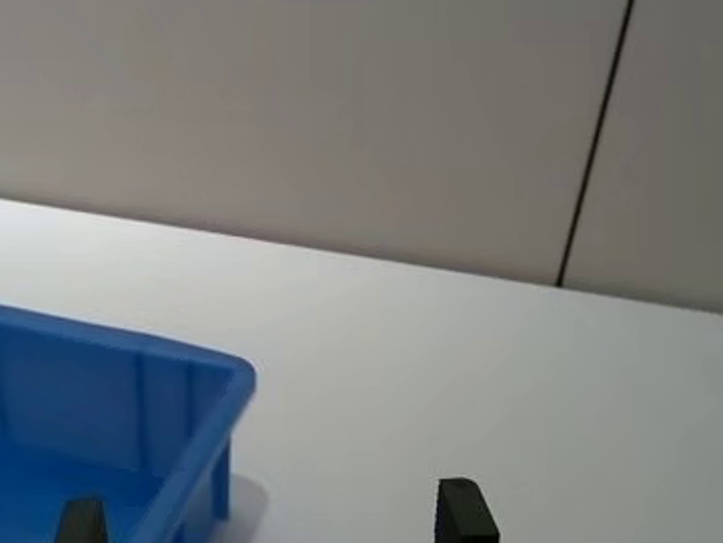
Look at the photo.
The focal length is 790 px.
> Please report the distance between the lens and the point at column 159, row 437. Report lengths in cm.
~34.2 cm.
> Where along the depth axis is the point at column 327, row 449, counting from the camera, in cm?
~39.3 cm.
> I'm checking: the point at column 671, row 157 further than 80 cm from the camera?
Nope.
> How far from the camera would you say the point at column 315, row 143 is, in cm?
~55.9 cm.
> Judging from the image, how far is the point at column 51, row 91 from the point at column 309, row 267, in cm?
~23.6 cm.
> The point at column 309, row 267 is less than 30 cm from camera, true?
Nope.
